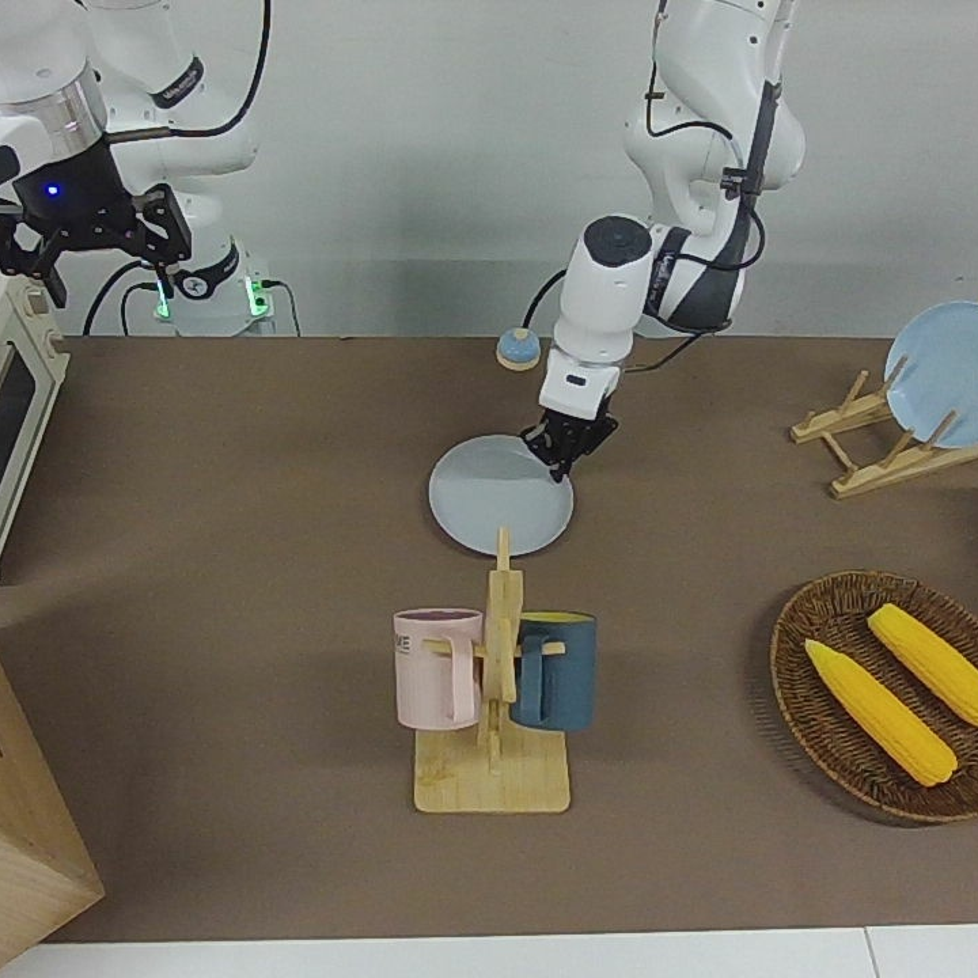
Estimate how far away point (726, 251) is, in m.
0.876
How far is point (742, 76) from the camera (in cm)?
83.0
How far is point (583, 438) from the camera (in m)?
1.032
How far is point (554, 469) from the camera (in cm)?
107.3
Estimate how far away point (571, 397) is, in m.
0.897
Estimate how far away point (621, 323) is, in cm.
86.5
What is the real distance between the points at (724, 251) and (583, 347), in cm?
17.7
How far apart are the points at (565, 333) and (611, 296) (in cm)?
7.7
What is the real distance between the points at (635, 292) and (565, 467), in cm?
29.3
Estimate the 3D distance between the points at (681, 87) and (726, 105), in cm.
5.1
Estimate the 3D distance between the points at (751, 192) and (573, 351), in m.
0.243
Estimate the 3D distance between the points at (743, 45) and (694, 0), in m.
0.065
